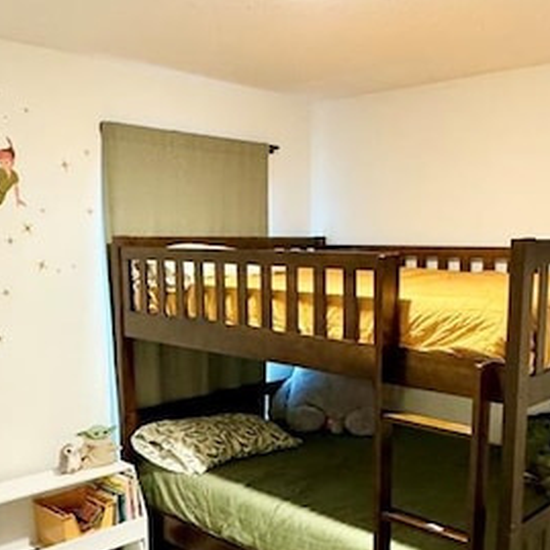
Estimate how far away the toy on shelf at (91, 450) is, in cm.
311.5
